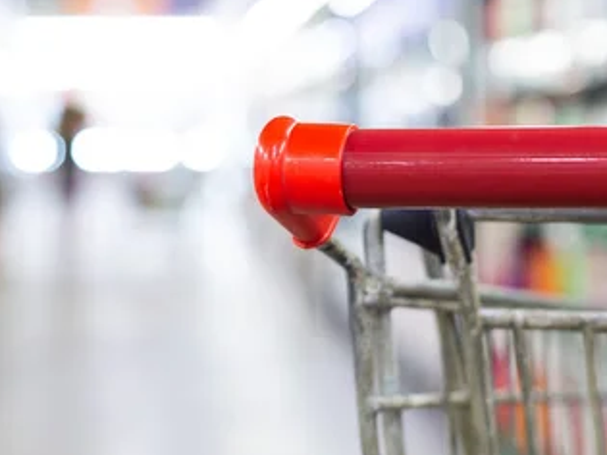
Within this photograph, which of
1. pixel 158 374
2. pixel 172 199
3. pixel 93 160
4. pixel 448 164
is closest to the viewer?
pixel 448 164

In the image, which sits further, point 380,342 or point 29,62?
point 29,62

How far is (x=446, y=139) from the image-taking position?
2.77ft

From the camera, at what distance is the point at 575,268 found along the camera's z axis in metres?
3.84

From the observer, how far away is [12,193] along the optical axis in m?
20.9

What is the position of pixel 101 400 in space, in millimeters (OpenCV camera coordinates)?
(-892, 760, 5152)

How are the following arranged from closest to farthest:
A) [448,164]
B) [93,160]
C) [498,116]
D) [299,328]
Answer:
[448,164] < [498,116] < [299,328] < [93,160]

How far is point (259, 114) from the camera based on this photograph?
14.5 m

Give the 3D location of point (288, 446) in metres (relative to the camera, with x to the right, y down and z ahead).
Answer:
(-0.06, 0.80, 4.32)

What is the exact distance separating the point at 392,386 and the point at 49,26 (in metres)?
25.5

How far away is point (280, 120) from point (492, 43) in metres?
3.69

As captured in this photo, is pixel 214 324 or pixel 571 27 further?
pixel 214 324

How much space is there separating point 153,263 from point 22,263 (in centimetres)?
134

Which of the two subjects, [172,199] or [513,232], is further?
[172,199]

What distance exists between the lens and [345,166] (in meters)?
0.85

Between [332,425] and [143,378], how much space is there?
132cm

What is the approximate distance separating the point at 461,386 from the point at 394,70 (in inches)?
202

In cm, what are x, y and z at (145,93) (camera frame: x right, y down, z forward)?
(-353, -299, 2602)

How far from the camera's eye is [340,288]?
24.1ft

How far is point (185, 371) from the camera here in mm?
5839

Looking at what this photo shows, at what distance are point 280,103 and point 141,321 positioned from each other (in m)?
5.14

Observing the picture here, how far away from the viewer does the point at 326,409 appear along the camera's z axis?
4933mm

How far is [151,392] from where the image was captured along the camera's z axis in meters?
5.30
